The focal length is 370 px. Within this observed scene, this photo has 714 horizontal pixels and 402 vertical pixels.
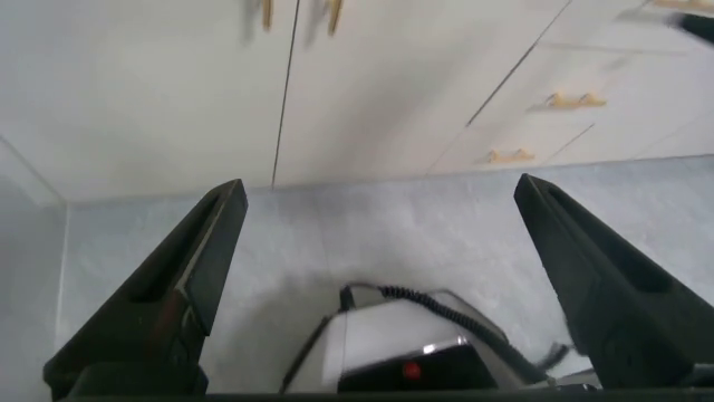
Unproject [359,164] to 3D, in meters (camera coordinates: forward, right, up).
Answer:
(0.843, 0.013, 0.097)

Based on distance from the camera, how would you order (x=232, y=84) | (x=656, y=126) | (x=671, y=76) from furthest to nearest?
(x=656, y=126)
(x=671, y=76)
(x=232, y=84)

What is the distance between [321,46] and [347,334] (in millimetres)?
453

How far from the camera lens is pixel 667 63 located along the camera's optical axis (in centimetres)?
77.7

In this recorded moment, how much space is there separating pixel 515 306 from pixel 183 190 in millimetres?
905

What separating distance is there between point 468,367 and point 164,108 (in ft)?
2.158

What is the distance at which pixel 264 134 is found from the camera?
652mm

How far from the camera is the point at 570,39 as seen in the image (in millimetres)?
620

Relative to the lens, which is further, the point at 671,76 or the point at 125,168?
the point at 671,76

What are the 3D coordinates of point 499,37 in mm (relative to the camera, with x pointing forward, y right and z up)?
(570, 230, 268)

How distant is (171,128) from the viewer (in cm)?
58.0

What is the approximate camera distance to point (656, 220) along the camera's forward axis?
1.335m

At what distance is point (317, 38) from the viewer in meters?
0.489

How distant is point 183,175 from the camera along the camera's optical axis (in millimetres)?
706

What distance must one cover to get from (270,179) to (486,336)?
1.790 feet

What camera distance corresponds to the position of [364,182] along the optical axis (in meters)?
1.049

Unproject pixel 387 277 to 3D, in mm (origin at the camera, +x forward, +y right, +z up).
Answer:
(945, 87, -184)

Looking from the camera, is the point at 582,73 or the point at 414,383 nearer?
the point at 414,383

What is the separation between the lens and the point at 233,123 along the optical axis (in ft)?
1.989

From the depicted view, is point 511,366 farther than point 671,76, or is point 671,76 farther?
point 671,76

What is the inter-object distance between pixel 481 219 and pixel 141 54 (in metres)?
0.964

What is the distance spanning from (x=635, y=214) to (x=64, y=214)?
5.698 feet

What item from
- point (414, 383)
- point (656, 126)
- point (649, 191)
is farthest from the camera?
point (649, 191)
